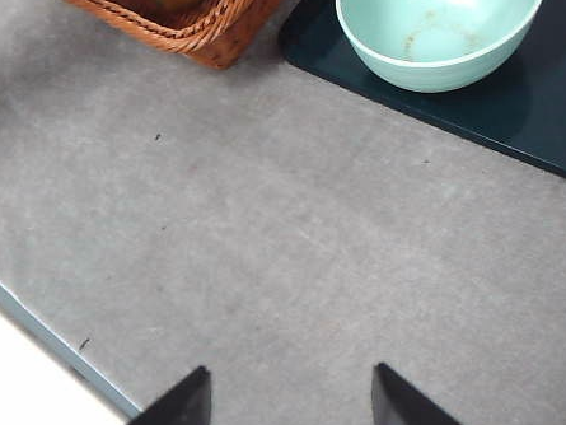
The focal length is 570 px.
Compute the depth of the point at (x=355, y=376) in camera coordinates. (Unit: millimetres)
~316 mm
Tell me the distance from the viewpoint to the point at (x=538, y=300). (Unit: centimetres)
~30.8 cm
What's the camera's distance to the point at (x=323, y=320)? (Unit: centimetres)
~33.5 cm
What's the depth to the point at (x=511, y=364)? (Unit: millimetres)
~297 mm
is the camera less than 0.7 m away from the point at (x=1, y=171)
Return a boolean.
true
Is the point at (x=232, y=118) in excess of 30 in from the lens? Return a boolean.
false
